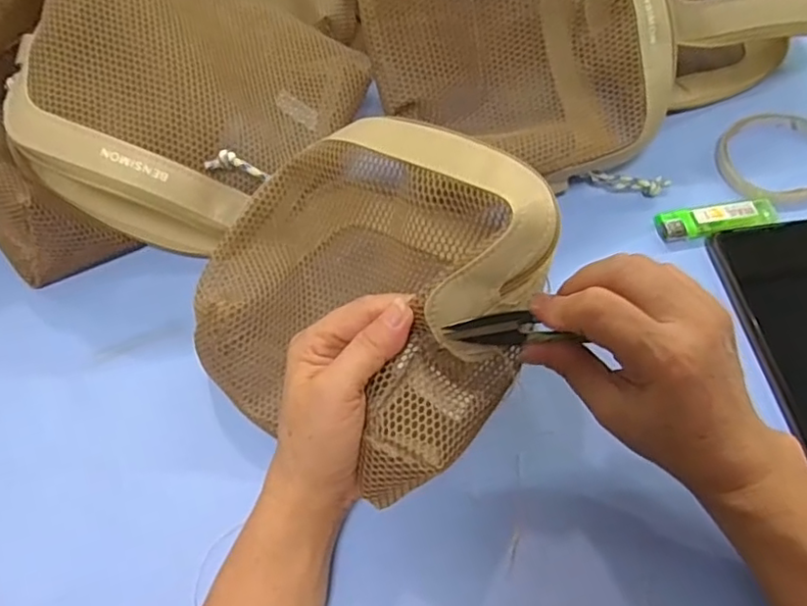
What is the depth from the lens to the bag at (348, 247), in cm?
33.1
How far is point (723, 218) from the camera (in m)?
0.417
